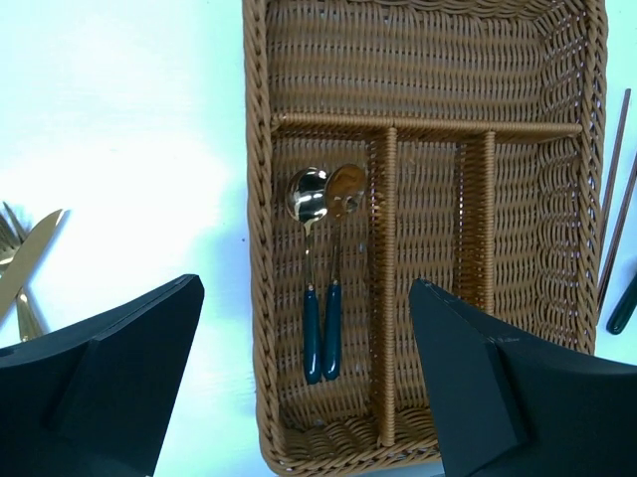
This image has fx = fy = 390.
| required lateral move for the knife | Left |
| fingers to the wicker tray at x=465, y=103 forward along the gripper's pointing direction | 9.5 in |
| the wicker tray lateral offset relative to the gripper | 5.4 in to the right |
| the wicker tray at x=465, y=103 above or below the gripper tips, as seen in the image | Above |
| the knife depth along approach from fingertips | 3.5 in |
